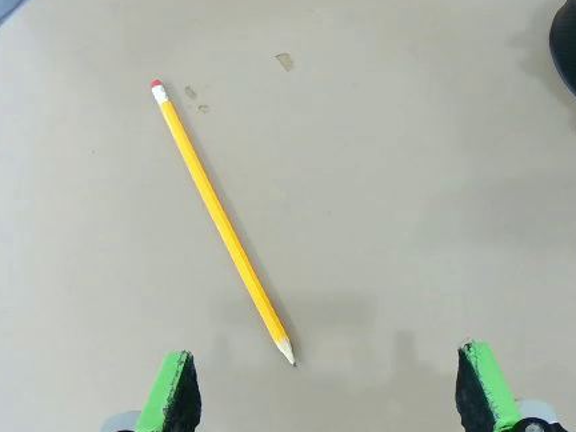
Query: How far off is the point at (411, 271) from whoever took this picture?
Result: Estimated at 24.0 centimeters.
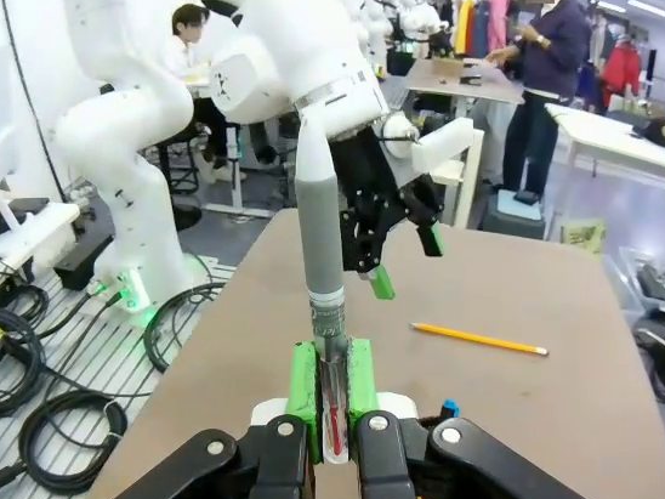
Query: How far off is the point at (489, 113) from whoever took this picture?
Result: Estimated at 296.9 centimeters.
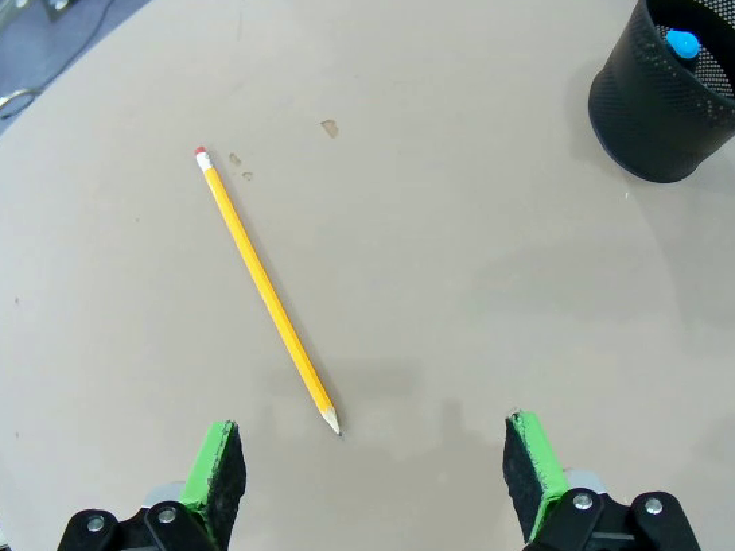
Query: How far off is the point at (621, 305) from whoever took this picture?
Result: Estimated at 23.5 centimeters.
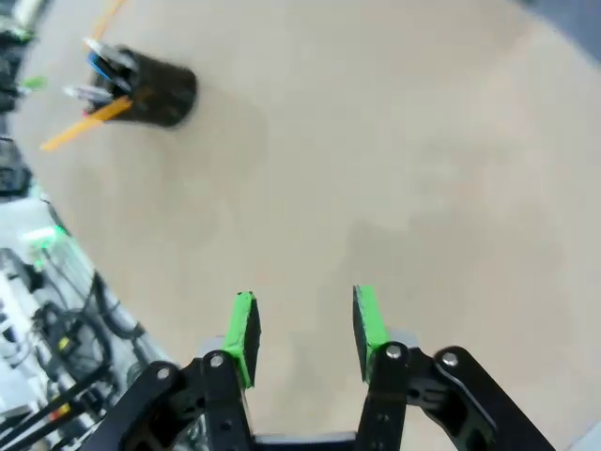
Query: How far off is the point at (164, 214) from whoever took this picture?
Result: Estimated at 40.0 centimeters.
